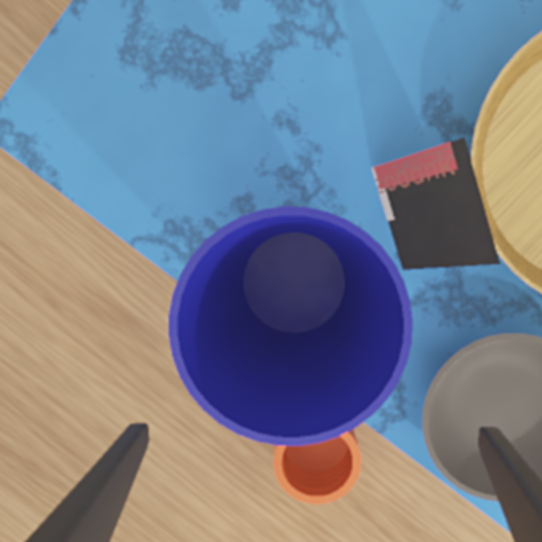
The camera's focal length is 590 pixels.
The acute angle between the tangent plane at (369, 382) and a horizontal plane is 83 degrees.
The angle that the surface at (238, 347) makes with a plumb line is 7 degrees.
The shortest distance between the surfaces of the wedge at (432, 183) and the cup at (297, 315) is 27 millimeters.
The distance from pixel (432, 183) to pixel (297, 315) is 96 millimeters.
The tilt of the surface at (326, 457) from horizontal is 1 degree.
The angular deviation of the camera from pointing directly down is 8 degrees.
